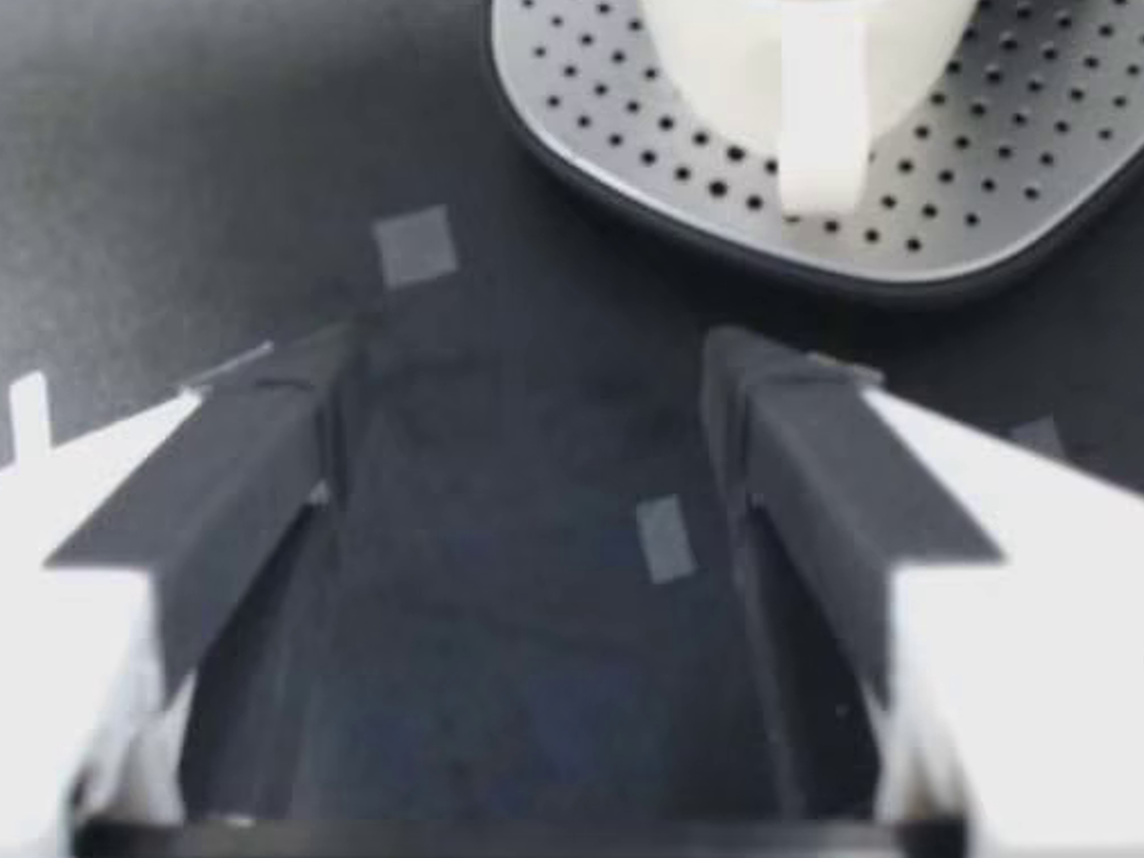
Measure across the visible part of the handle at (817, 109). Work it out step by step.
Physical size ≈ 1.5 cm
Opposite edges: (782, 109), (868, 109)
Size in the image = 868 - 782 = 86 px
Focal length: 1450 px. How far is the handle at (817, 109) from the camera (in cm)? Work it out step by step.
Depth = focal length × physical size / size in the image = 1450 × 1.5 / 86 = 25.3 cm
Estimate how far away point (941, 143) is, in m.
0.331
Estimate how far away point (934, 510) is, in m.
0.076
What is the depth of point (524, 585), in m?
0.350
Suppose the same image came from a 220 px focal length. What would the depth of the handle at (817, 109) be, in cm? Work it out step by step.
Depth = focal length × physical size / size in the image = 220 × 1.5 / 86 = 3.8 cm
